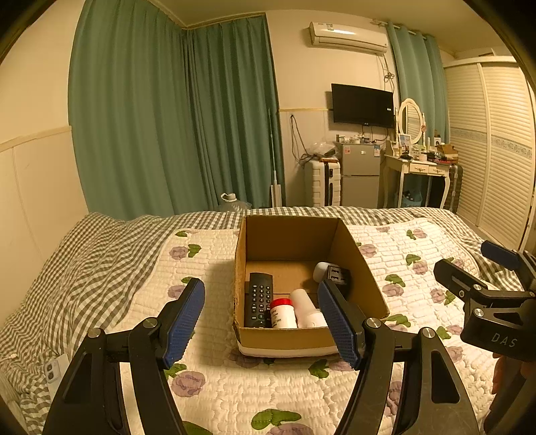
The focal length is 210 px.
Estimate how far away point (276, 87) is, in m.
1.75
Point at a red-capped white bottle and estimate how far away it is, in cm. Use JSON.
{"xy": [282, 313], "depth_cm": 27.0}
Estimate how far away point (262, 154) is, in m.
2.13
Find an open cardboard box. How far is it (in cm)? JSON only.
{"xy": [363, 268], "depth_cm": 27.0}
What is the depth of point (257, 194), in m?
2.30
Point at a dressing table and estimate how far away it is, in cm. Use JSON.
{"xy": [419, 171], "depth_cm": 147.8}
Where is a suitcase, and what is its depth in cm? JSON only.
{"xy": [322, 182], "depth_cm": 171.5}
